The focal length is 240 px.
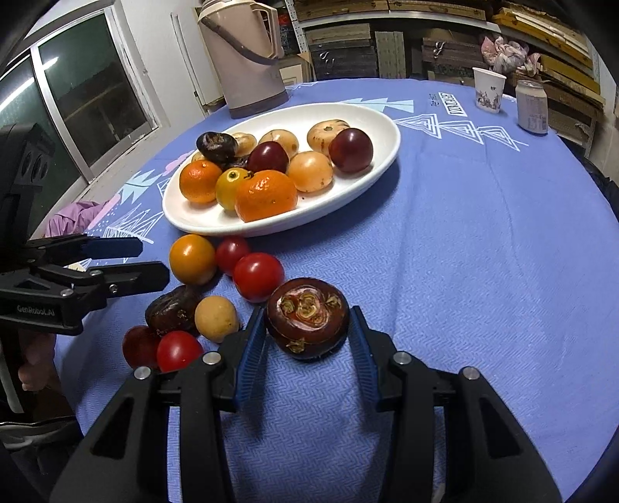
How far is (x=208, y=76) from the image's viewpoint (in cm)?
121.4

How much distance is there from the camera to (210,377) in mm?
66

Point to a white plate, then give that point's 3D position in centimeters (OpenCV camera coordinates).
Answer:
(383, 128), at (8.1, -13.2, 21.4)

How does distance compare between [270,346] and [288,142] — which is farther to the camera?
[288,142]

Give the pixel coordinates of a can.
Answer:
[533,106]

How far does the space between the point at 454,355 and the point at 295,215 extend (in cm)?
12.1

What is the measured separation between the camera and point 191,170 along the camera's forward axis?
0.667ft

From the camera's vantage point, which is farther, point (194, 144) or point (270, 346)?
point (194, 144)

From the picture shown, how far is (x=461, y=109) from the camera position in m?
0.301

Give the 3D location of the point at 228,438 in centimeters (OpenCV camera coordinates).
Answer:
(-4.1, 9.8, 9.4)

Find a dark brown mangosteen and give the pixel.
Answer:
[308,315]

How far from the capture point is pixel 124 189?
15.00 inches

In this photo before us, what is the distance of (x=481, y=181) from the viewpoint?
174 mm

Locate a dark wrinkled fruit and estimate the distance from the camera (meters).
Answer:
(172,310), 0.124 meters

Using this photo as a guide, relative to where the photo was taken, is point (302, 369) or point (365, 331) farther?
point (302, 369)

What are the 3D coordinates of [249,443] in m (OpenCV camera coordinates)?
(-0.029, 0.097, 0.091)

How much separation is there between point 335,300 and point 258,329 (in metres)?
0.039

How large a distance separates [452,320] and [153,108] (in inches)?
66.44

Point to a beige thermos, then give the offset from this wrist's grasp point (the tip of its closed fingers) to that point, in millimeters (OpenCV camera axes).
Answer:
[248,54], offset (-123, -459, 229)

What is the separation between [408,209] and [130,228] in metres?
0.344

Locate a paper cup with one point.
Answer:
[489,90]

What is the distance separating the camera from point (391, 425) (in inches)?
3.32

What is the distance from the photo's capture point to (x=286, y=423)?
0.097 m
